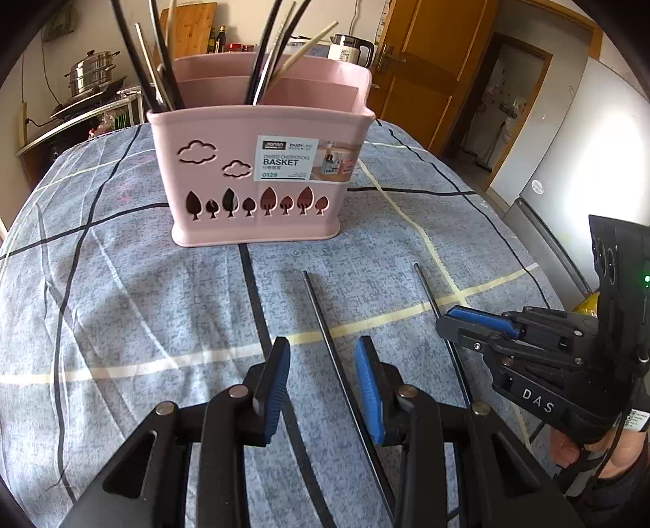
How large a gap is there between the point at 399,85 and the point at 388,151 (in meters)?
1.17

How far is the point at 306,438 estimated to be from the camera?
0.12 metres

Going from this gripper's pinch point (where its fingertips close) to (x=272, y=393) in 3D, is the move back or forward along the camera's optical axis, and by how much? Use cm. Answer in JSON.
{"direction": "back", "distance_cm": 4.9}

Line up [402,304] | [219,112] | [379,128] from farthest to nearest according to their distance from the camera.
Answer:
[379,128] > [402,304] > [219,112]

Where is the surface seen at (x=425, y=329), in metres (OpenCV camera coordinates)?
(0.078, 0.037, 0.173)

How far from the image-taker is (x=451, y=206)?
0.30 m

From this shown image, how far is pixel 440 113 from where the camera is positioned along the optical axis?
4.225 ft

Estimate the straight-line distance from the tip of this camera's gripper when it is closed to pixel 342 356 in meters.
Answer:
0.03

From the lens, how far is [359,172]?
11.60 inches

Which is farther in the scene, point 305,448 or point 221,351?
point 221,351

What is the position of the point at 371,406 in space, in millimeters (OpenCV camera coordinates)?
(17, 43, 75)

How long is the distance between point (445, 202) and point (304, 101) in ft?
0.79

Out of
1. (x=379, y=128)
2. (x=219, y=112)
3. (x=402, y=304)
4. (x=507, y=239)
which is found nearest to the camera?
(x=219, y=112)

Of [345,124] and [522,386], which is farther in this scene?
[345,124]

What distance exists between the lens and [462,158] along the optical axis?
2.72 m

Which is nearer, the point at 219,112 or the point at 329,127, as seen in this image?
the point at 219,112

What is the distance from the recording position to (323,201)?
0.19 metres

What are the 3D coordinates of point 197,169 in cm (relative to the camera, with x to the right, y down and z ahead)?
(-7.9, -7.1, 13.5)

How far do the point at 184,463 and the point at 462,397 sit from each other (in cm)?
17.2

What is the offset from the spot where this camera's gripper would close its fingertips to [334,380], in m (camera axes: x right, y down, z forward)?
(0.008, 0.025, 0.009)

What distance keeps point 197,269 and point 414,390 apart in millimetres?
157

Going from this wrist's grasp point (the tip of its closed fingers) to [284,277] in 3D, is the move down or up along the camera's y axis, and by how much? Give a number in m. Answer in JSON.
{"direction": "up", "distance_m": 0.036}

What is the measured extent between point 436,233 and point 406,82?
4.590 ft

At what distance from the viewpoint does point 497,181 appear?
7.007 ft

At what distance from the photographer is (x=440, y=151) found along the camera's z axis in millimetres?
1590

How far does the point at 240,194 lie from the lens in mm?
161

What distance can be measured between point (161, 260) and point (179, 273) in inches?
0.88
